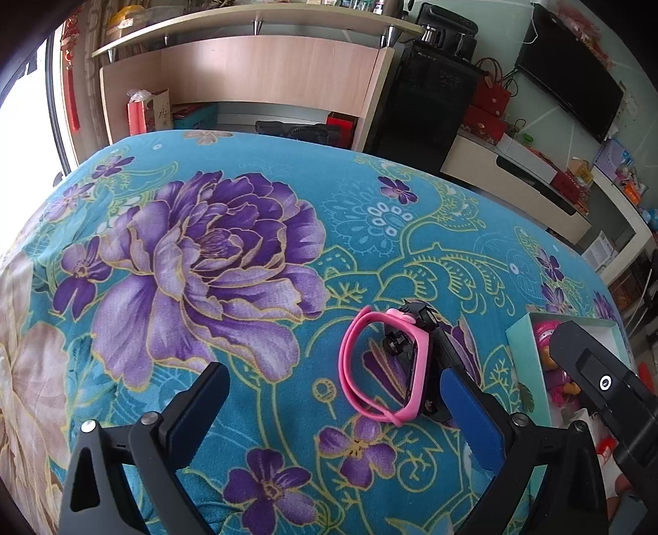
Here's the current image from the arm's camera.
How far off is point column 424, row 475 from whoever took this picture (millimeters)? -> 98
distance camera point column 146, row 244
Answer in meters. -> 0.161
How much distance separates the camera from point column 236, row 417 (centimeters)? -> 10.6
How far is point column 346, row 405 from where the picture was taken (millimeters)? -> 122
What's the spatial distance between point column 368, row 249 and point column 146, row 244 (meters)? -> 0.177
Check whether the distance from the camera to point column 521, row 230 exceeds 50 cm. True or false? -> false
